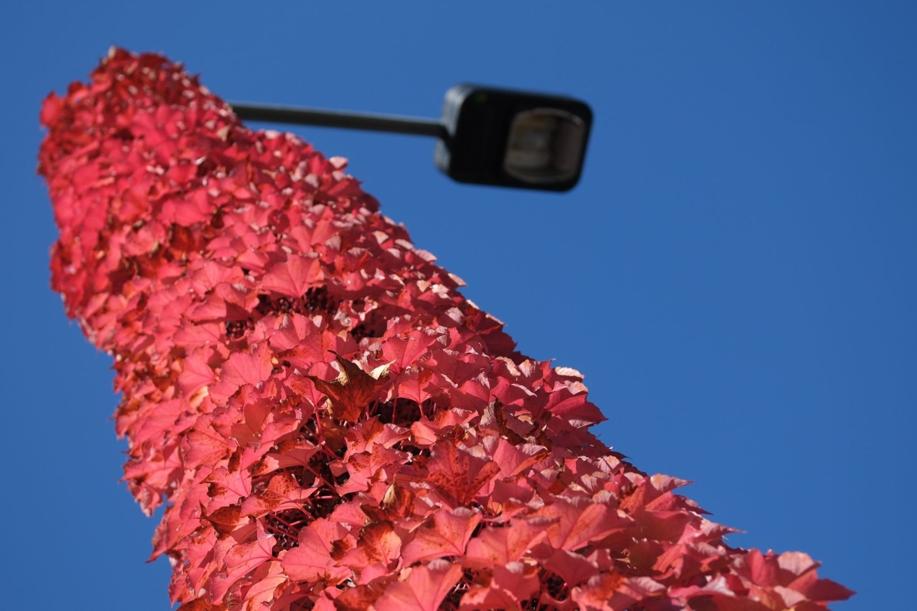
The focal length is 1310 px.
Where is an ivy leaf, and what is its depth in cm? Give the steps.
Position in the image: (351, 388)
Endpoints: (331, 401), (391, 364)
Span in the image = sqrt((391 - 331)**2 + (401 - 364)**2) = 70 px
True span ~ 8.5 cm
Distance = focal length * true span / span in the image = 1310 * 8.5 / 70 = 159.1 cm
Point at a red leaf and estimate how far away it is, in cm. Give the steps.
Position in the image: (579, 522)
Endpoints: (533, 515), (631, 521)
Span in the image = sqrt((631 - 533)**2 + (521 - 515)**2) = 98 px
True span ~ 10.6 cm
Distance = focal length * true span / span in the image = 1310 * 10.6 / 98 = 141.7 cm
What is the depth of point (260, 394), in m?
1.658
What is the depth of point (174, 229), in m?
2.110
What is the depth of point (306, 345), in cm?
165.8
